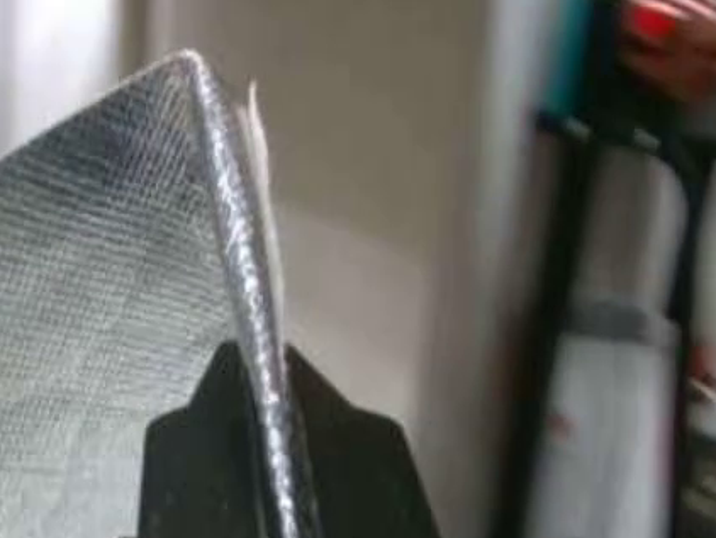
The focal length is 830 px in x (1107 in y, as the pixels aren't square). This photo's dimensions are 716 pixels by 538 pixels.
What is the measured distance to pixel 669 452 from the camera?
3.533ft

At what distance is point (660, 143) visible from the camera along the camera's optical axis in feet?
3.163

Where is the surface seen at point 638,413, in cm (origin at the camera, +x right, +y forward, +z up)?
(33.3, 108.2, -13.6)

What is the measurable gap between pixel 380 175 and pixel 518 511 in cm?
35.6

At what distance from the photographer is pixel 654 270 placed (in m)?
1.125

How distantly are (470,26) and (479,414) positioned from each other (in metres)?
0.380

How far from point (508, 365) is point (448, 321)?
0.593 feet

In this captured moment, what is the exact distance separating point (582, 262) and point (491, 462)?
0.264 m

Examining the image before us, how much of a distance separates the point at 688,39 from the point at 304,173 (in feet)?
1.402

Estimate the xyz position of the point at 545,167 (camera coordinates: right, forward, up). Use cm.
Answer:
(22.5, 110.3, 9.1)

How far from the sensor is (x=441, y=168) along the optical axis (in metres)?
0.955

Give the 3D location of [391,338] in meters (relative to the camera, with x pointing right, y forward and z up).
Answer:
(0.035, 1.004, -0.064)

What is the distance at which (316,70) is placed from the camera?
104.5 cm

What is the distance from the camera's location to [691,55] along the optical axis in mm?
950

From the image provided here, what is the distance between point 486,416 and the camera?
1.123 meters

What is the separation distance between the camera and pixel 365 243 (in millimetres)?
1018

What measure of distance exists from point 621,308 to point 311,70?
0.437 metres

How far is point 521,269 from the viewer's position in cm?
110.9
